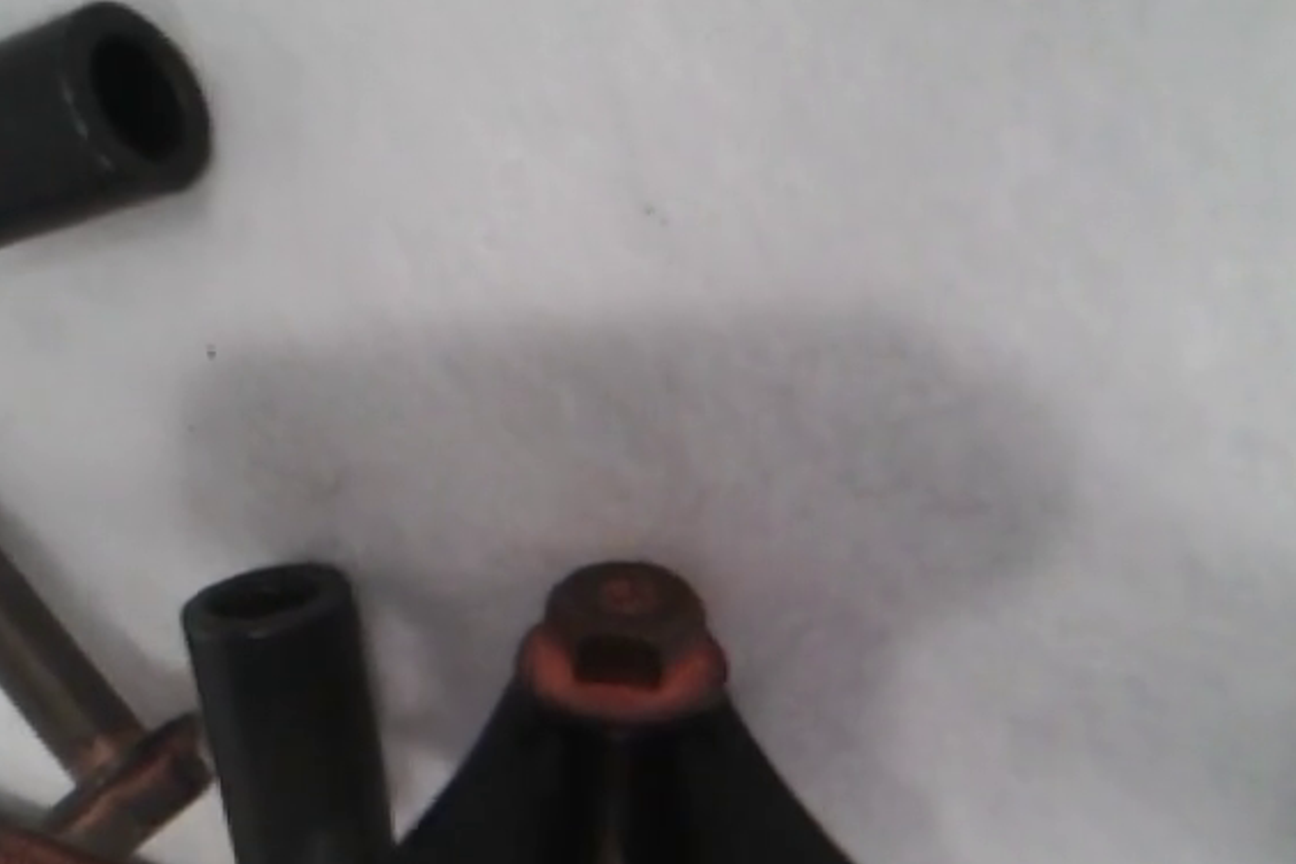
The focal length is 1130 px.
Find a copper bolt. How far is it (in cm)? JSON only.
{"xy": [626, 651], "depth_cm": 10.2}
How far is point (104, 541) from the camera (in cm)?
12.5
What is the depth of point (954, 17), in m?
0.085
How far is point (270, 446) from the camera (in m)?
0.115
